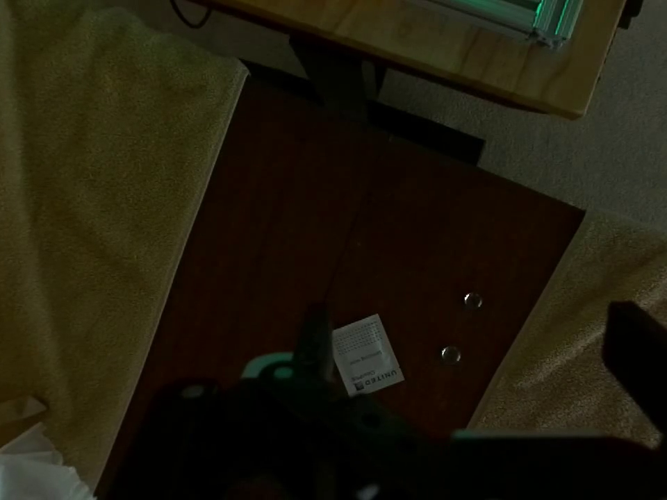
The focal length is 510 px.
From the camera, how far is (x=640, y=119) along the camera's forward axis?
3.921ft

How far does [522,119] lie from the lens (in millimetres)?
1227

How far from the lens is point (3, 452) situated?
57.6 cm

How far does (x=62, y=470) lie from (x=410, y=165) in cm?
49.6

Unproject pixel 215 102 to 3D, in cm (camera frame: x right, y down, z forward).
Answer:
(-12.2, -15.4, 54.6)

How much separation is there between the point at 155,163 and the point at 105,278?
13.7cm

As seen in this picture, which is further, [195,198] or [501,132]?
[501,132]

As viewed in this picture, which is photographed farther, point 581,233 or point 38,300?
point 38,300

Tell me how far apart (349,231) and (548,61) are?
268 millimetres

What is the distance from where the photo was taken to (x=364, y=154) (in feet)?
1.776

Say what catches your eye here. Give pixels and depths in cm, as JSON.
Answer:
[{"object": "brown tabletop", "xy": [290, 202], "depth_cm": 55.4}]

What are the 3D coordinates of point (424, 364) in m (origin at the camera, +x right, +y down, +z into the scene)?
(0.101, 0.127, 0.554)

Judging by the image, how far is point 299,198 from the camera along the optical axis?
21.77 inches

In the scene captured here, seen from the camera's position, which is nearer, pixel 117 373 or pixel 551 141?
pixel 117 373

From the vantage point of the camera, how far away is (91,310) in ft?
1.903

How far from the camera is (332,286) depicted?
0.558 m

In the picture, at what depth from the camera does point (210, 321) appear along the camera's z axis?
0.576 metres

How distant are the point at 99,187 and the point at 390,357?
36.0 centimetres
